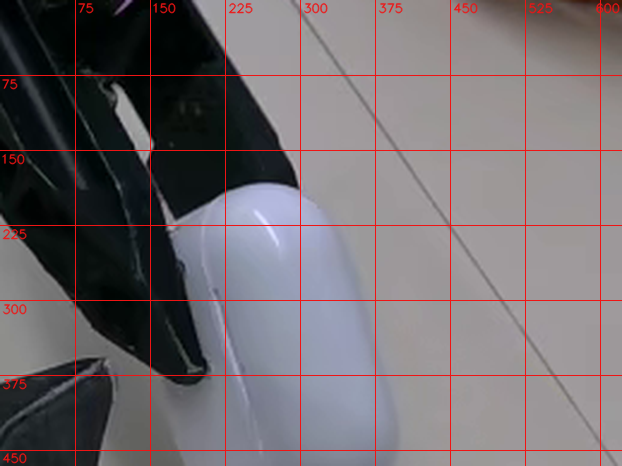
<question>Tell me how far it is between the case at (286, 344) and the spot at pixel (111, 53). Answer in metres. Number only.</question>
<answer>0.081</answer>
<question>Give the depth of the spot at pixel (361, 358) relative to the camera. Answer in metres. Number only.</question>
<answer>0.135</answer>
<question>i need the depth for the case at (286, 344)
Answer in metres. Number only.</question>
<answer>0.133</answer>
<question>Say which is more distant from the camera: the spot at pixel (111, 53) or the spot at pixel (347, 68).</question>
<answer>spot at pixel (347, 68)</answer>
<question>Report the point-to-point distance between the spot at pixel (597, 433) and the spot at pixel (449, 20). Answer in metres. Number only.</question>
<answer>0.232</answer>
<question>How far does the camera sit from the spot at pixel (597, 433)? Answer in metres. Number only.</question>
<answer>0.318</answer>
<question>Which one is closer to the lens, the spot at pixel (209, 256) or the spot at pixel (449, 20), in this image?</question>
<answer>spot at pixel (209, 256)</answer>
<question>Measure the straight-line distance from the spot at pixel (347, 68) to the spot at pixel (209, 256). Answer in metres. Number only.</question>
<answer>0.301</answer>
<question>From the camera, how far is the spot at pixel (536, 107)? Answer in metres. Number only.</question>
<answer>0.437</answer>
